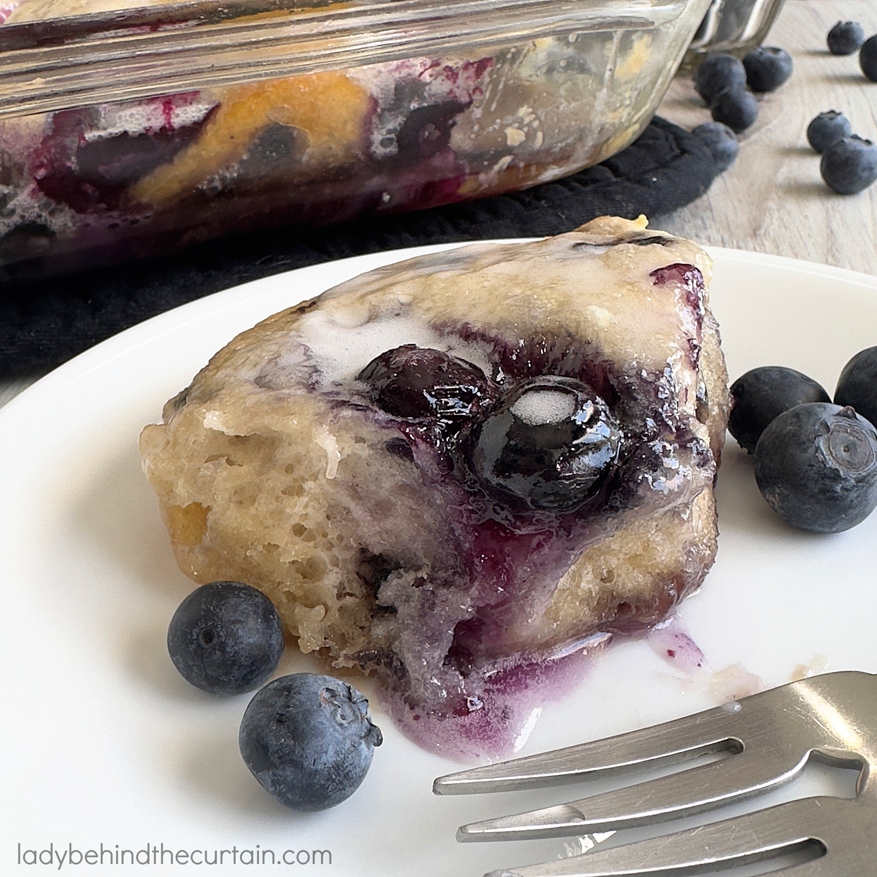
Depth to the fork tine at (x=644, y=802), please.
1: 4.4 inches
2: 6.8 inches
Answer:
2
Find the depth of the blueberry cluster at (x=499, y=425).
1: 11.9 inches
2: 7.2 inches
Answer:
2
